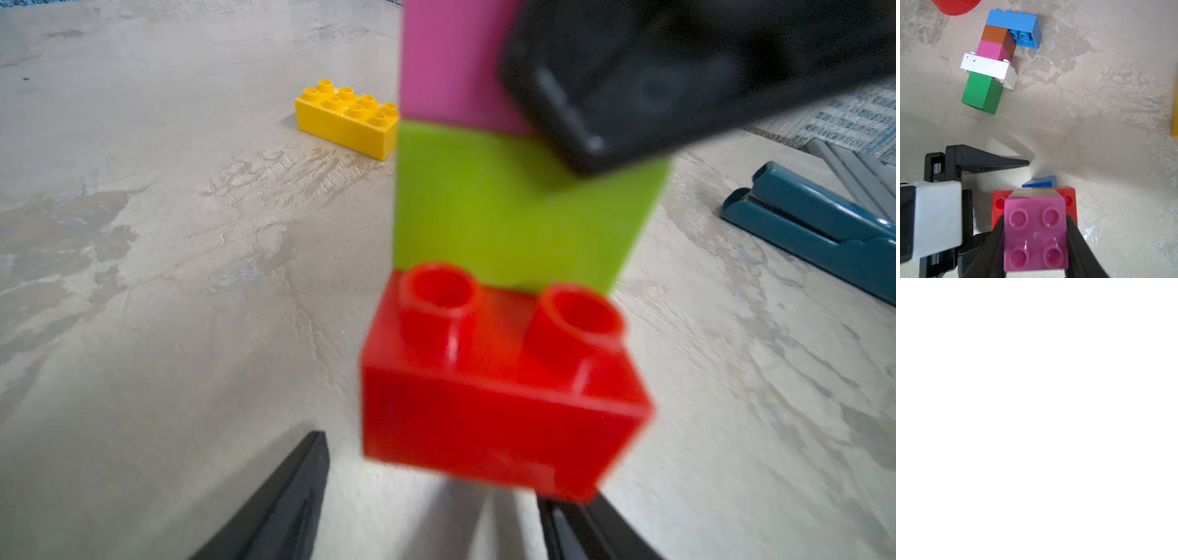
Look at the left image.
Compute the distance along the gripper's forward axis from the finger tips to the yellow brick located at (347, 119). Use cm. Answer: approx. 15.4 centimeters
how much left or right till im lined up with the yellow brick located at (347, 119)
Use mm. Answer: left by 54 millimeters
